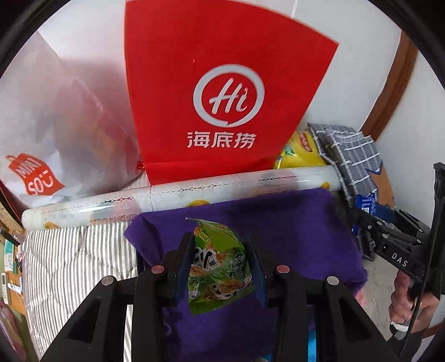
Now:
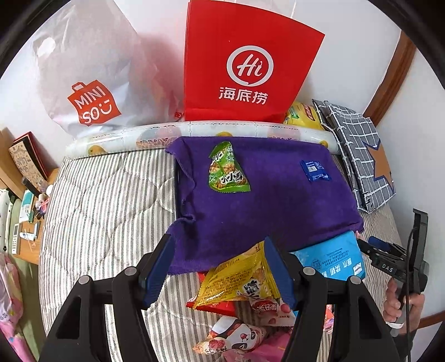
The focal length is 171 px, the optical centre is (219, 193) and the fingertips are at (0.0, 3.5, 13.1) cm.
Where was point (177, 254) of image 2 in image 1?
out of view
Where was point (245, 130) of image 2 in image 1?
[226, 192]
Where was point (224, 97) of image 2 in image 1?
[194, 145]
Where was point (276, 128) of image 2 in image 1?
[268, 182]
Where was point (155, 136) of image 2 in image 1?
[109, 214]
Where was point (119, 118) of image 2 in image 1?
[65, 190]
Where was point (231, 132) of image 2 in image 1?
[208, 198]
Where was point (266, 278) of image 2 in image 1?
out of view
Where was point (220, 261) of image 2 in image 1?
out of view
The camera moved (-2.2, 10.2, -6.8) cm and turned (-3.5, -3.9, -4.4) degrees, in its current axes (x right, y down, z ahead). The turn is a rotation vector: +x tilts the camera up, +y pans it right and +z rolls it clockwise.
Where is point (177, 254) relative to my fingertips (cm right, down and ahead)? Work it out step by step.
Same point in image 1: out of view, so can't triangulate
Depth by eye ~ 18.2 cm
Right of the camera ~ -4.7 cm
Down from the camera ~ 6.9 cm
Offset = (right, down, depth) - fingertips = (-4.7, 6.9, 18.2) - (0.0, 3.5, 13.1) = (-4.7, 3.4, 5.1) cm
If I closed now, would that point be between the fingertips? no
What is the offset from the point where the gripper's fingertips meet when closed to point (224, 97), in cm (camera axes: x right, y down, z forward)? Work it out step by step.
Same point in image 1: (194, 145)
Lens distortion: too large to triangulate
Depth by eye ~ 28.9 cm
Right of the camera ~ 0.8 cm
Down from the camera ~ -18.3 cm
Offset = (right, down, depth) - fingertips = (0.8, -18.3, 28.9) - (0.0, 3.5, 13.1) = (0.8, -21.8, 15.8) cm
If I closed now, would that point be between the fingertips? no
